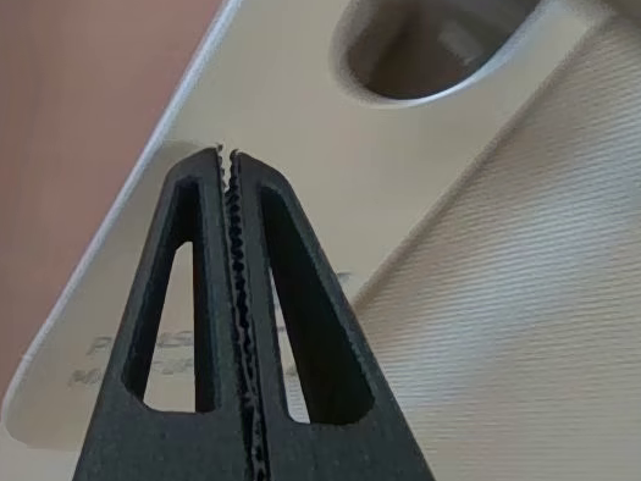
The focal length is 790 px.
Q: What distance separates the spot at pixel (526,355) from the spot at pixel (110,82)?
(a) 29 cm (b) 19 cm
A: a
Q: What's the depth of the spot at pixel (532,265) in this frame?
(a) 21 cm (b) 40 cm
A: a
Q: Depth-wise, the spot at pixel (110,82) or the spot at pixel (550,414): which comes first?
(a) the spot at pixel (550,414) (b) the spot at pixel (110,82)
A: a
Q: Is the camera closer to the spot at pixel (445,402) than to the spot at pixel (47,265)?
(a) No (b) Yes
A: b
Q: From where this photo was taken, how far away is the spot at pixel (476,184)?
(a) 22 cm (b) 10 cm (c) 6 cm (d) 15 cm
A: a
Q: the depth at the spot at pixel (526,355)?
(a) 22 cm (b) 37 cm (c) 7 cm (d) 13 cm
A: a
Q: I'd like to know the distance between the spot at pixel (532,265) and the spot at pixel (47,265).
(a) 34 cm (b) 60 cm (c) 10 cm (d) 19 cm
A: a
